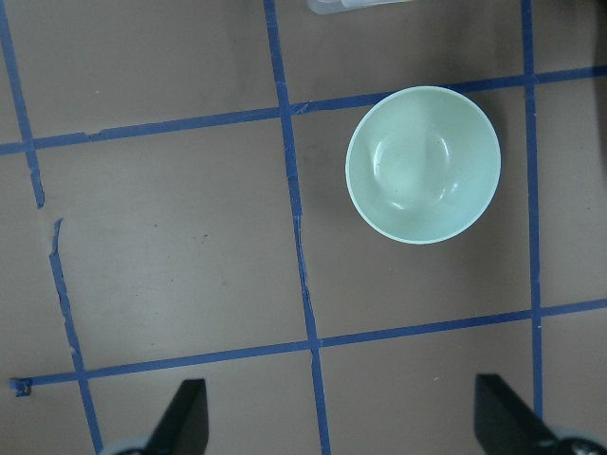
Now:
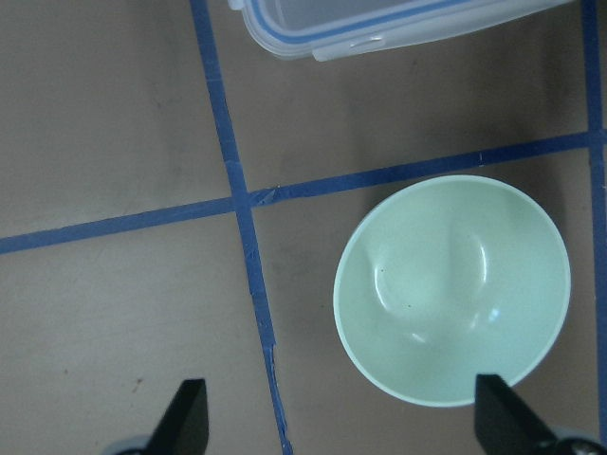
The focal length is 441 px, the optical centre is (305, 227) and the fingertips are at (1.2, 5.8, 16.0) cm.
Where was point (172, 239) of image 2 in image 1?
[236, 134]
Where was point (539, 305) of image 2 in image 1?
[482, 183]
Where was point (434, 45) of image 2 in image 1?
[420, 9]
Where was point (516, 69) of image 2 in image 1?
[475, 29]
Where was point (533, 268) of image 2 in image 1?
[479, 159]
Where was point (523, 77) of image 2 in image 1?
[479, 35]
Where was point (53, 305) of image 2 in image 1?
[149, 177]
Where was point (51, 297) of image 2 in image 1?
[149, 171]
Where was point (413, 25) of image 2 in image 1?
out of view
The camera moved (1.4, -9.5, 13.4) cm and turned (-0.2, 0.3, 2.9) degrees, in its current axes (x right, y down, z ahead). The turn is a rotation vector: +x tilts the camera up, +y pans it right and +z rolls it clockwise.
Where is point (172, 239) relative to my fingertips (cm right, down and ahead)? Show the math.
In image 1: (236, 134)
Lens distortion: small
With the camera's turn undone = (236, 134) rotated by (0.2, -0.3, -2.9) degrees = (229, 136)
Disparity in y = 136 - 239 = -103 px
Pixels from centre = 136 - 227 = -91 px
Depth = (focal length × move down - pixels from centre × move ahead) / disparity = (441 × (-9.5) - (-91) × 13.4) / (-103) = (-4189.5 - (-1219.4)) / (-103) = -2970.1 / (-103) = 28.8 cm
Right of the camera = (x - centre x) × depth / focal length = (172 - 305) × 28.8 / 441 = -8.7 cm
Down from the camera = (y - centre y) × depth / focal length = (239 - 227) × 28.8 / 441 = 0.8 cm
From the fingertips = (right, down, depth) - fingertips = (-8.7, 0.8, 28.8) - (1.2, 5.8, 16.0) = (-9.9, -5.0, 12.8) cm
Would closing now pinch that exact spot? no
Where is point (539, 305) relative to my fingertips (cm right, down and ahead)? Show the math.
In image 1: (482, 183)
Lens distortion: small
With the camera's turn undone = (482, 183) rotated by (0.2, -0.3, -2.9) degrees = (477, 173)
Disparity in y = 173 - 305 = -132 px
Pixels from centre = 173 - 227 = -54 px
Depth = (focal length × move down - pixels from centre × move ahead) / disparity = (441 × (-9.5) - (-54) × 13.4) / (-132) = (-4189.5 - (-723.6)) / (-132) = -3465.9 / (-132) = 26.3 cm
Right of the camera = (x - centre x) × depth / focal length = (539 - 305) × 26.3 / 441 = 14.0 cm
Down from the camera = (y - centre y) × depth / focal length = (305 - 227) × 26.3 / 441 = 4.7 cm
From the fingertips = (right, down, depth) - fingertips = (14.0, 4.7, 26.3) - (1.2, 5.8, 16.0) = (12.8, -1.1, 10.3) cm
Would closing now pinch that exact spot? no
